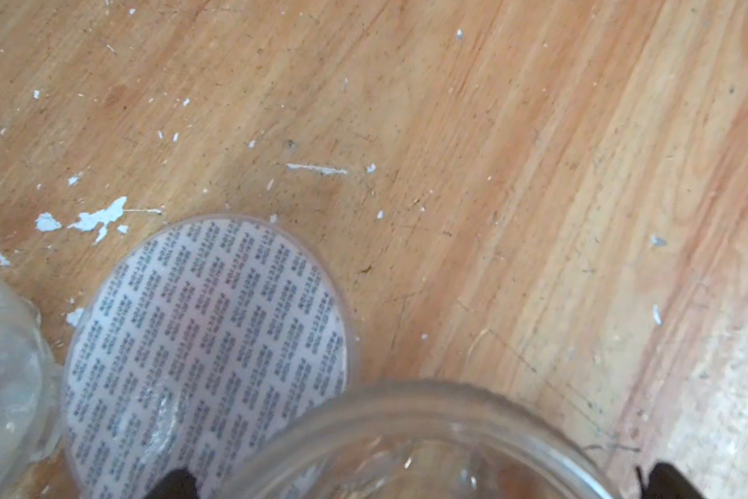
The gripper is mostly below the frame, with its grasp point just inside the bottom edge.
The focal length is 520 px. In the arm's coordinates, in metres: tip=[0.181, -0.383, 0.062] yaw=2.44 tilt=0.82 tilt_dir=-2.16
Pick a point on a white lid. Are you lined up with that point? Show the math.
White lid: at (214, 346)
Going straight down, the gripper lands at: (440, 464)
Error right in the picture ≈ -0.064 m
Error up in the picture ≈ 0.030 m
Picture right, in the arm's axes = (cos(yaw), sin(yaw)) = (cos(2.44), sin(2.44)) = (-0.764, 0.645)
Picture up, in the arm's axes = (-sin(yaw), cos(yaw)) = (-0.645, -0.764)
Move = error right × picture right + error up × picture up = -0.064 × (-0.764, 0.645) + 0.030 × (-0.645, -0.764) = (0.030, -0.064) m
Target = tip + move = (0.181, -0.383) + (0.030, -0.064) = (0.211, -0.447) m
Distance to move = √(0.030² + (-0.064)²) = 0.071 m
Lined up (within 0.02 m)? 0.071 ≥ 0.02, so no
